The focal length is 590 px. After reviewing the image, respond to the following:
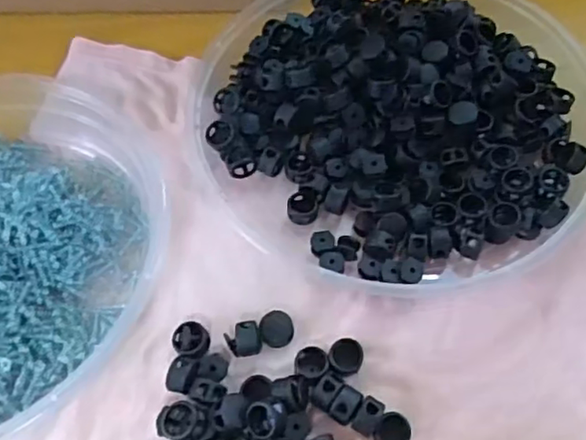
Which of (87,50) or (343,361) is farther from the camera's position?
(87,50)

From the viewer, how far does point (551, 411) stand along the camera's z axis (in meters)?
0.285

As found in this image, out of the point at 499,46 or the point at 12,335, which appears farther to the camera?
the point at 499,46

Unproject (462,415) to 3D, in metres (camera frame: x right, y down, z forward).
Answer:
(0.083, 0.095, 0.287)

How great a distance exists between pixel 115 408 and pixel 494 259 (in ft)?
0.682

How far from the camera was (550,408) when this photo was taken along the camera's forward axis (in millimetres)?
286

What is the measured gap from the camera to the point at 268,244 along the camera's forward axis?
1.094 ft

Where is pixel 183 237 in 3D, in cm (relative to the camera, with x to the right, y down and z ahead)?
(-6.0, 0.9, 33.8)

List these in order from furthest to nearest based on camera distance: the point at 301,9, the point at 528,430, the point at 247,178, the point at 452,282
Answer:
the point at 301,9
the point at 247,178
the point at 452,282
the point at 528,430

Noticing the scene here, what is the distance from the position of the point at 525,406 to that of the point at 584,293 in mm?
69

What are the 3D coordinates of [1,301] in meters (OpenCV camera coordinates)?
(-0.140, 0.039, 0.303)

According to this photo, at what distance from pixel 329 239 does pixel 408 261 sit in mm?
44

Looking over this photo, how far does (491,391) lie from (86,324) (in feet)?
0.672

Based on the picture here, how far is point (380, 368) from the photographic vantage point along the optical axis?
0.297 meters

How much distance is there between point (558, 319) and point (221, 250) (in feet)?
0.605

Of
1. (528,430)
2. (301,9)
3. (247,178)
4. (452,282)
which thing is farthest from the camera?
(301,9)

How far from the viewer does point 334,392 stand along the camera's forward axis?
28.0 cm

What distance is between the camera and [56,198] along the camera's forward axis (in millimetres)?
332

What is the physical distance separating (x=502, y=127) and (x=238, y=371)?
20.4 centimetres

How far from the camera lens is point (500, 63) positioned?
0.346 meters

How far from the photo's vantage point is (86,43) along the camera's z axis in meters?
0.404

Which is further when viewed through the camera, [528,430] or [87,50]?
[87,50]

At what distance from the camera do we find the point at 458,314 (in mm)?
307
